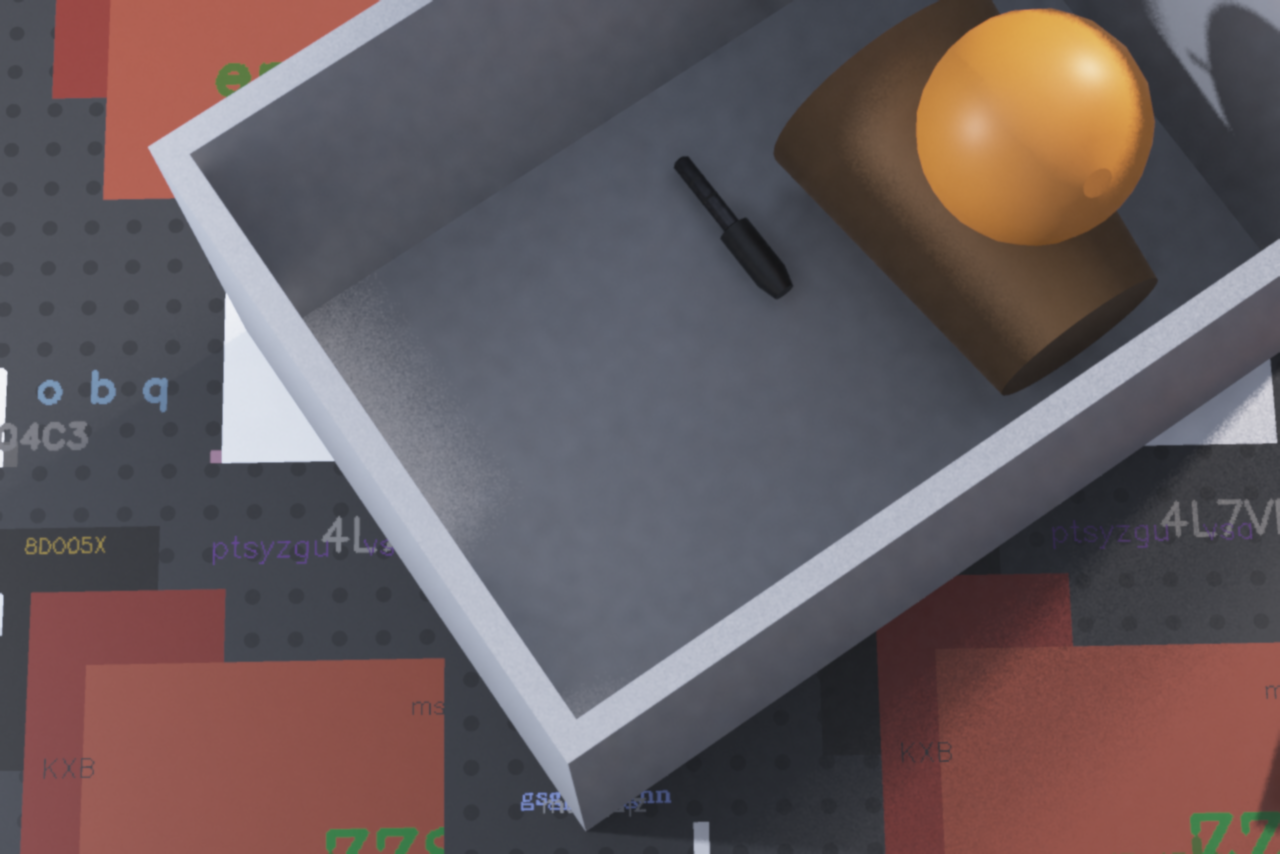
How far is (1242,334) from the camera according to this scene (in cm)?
74.0

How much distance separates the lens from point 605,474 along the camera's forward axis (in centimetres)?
83.6

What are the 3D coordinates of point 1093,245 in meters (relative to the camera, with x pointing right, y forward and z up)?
(0.137, 0.778, 0.055)

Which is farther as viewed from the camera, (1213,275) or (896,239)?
(1213,275)

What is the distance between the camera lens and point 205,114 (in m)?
0.69

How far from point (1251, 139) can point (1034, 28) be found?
0.12 meters

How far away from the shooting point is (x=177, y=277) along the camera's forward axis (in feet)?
2.81

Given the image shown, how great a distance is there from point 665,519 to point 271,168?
18.4cm

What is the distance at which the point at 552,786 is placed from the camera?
0.81m

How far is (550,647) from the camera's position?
821 mm

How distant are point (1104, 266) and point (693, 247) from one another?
0.15 meters

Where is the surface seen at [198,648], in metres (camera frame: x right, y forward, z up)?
(-0.142, 0.825, -0.071)

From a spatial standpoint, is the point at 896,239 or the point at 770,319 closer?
the point at 896,239

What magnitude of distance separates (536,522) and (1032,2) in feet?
0.81

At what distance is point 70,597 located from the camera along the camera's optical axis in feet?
2.72

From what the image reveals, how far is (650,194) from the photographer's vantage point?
860 mm
